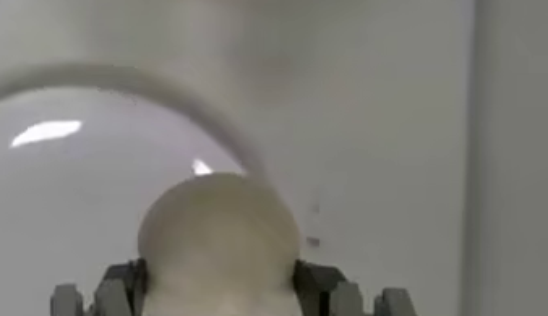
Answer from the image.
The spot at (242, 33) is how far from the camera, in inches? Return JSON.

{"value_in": 17.3}

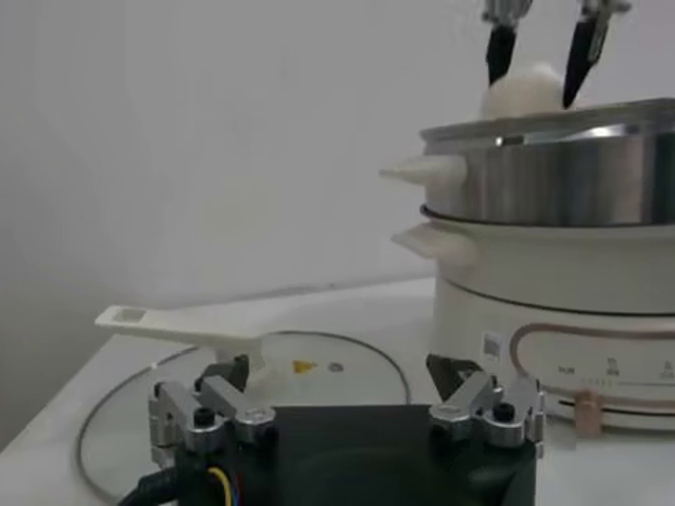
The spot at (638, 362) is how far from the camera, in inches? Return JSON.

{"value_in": 11.4}

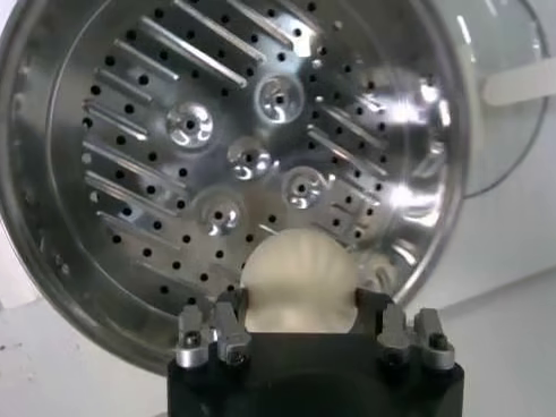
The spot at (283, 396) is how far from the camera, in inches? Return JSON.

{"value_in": 4.9}

